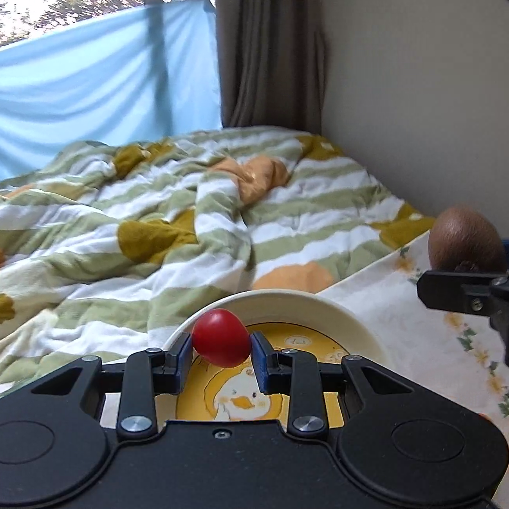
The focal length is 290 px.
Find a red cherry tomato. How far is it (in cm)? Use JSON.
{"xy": [221, 338], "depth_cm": 13.8}
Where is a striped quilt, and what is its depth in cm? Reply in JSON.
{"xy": [94, 251], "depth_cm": 54.7}
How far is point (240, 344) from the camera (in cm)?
13.9
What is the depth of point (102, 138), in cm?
111.1
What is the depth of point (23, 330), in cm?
45.8
